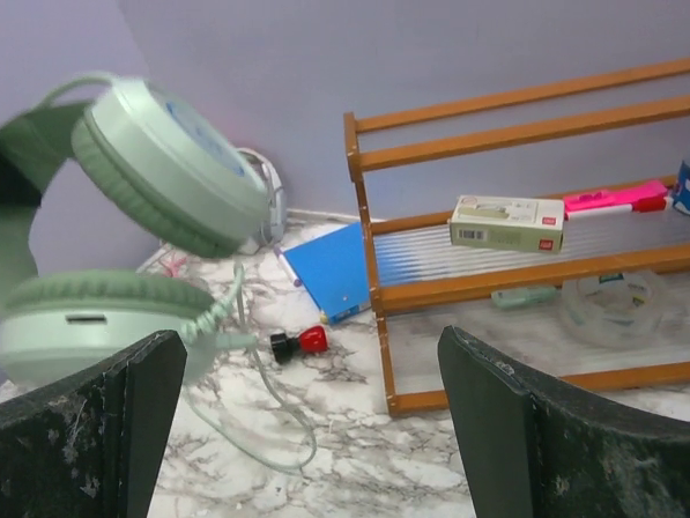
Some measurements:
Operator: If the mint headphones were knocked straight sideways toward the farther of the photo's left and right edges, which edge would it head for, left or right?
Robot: right
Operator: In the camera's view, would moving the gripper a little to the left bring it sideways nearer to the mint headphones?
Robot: yes
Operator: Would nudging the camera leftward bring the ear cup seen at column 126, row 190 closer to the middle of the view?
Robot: yes
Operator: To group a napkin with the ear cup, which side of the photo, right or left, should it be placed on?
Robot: left
